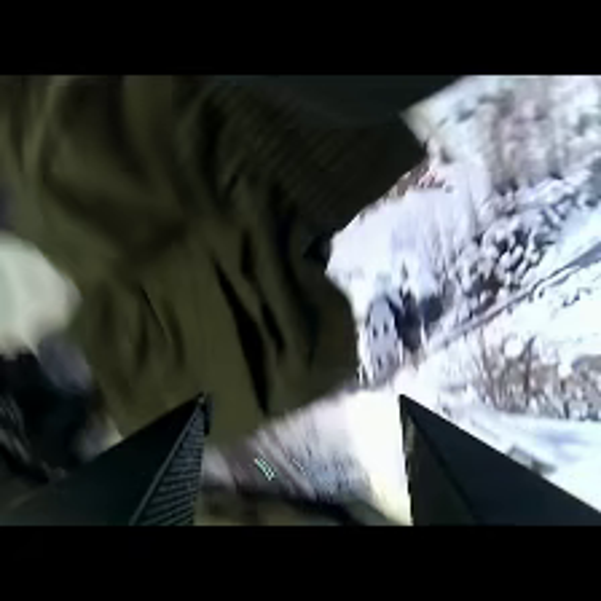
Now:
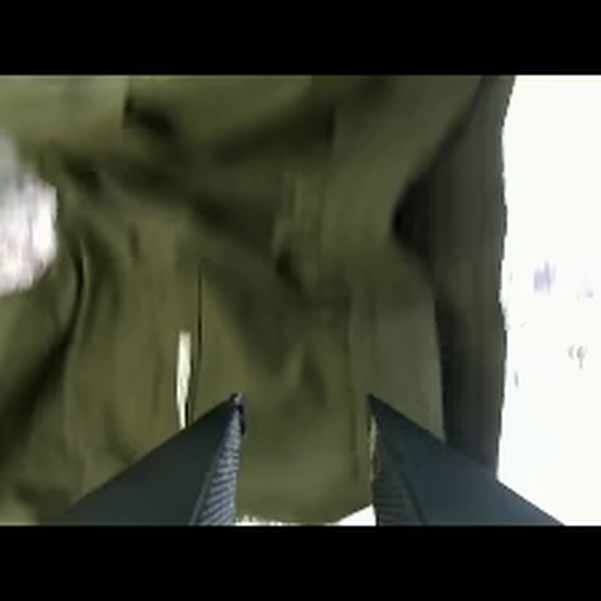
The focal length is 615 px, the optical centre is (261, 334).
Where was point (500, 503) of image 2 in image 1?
on the gripper
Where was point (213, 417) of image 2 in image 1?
on the gripper
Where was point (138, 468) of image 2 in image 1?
on the gripper
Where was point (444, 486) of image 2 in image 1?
on the gripper
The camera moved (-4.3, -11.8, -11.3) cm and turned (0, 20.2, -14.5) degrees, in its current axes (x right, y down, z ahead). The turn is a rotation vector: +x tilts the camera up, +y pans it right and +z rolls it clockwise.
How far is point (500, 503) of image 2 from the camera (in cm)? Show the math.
Match in image 1: it moves with the camera, so can't triangulate
Depth by eye ≈ 11.0 cm
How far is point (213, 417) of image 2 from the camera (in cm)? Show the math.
Match in image 1: it moves with the camera, so can't triangulate
Depth by eye ≈ 15.4 cm
